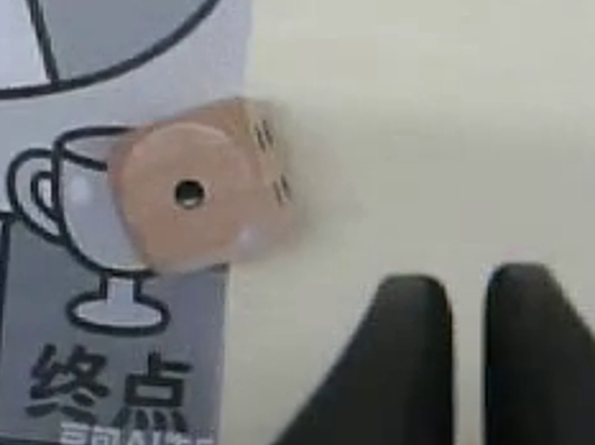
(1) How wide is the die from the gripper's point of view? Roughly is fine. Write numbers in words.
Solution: Thirty-two millimetres.
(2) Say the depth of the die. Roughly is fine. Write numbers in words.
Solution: Two hundred thirty-eight millimetres.
